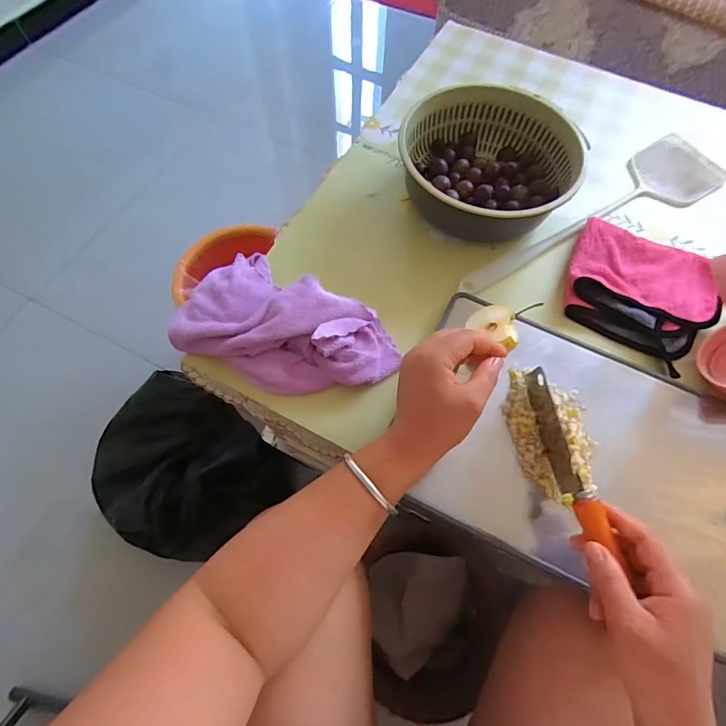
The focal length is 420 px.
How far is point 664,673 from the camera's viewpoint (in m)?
0.266

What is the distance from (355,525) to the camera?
1.070 feet

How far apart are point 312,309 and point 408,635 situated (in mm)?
502

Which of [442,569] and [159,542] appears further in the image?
[159,542]

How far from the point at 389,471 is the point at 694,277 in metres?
0.461

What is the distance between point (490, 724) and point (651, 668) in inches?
8.82

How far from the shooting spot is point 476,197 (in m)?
0.545

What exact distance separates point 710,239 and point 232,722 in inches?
29.36

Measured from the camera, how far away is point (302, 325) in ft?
1.434

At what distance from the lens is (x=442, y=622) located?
0.620m

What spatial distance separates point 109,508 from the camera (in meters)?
0.791

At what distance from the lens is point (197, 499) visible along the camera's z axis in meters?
0.702

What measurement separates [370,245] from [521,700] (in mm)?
526

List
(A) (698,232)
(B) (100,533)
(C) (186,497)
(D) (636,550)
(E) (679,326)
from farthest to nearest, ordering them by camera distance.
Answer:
(B) (100,533) > (C) (186,497) > (A) (698,232) > (E) (679,326) > (D) (636,550)

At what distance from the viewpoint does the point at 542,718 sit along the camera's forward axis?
0.378m

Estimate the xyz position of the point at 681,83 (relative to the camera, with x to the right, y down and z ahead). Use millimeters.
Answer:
(738, -648, 968)

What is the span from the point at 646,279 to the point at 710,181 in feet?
0.811

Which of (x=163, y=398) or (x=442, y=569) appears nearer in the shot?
(x=442, y=569)

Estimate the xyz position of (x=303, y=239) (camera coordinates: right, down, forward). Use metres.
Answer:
(-0.076, -0.158, 0.537)

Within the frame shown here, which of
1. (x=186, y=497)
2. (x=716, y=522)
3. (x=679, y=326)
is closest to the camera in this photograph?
(x=716, y=522)

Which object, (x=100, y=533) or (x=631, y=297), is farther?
(x=100, y=533)

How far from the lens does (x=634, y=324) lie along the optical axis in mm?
481

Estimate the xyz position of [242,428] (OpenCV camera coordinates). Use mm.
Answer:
(-219, 118, 759)
